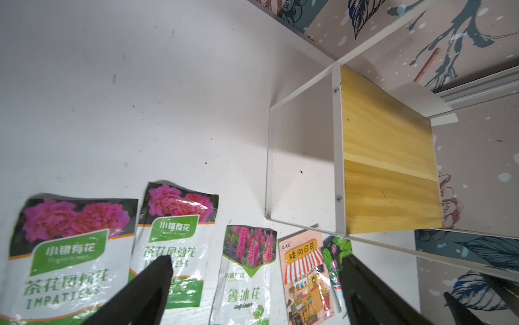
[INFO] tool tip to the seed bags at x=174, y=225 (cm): 19.8
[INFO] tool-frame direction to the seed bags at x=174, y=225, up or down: down
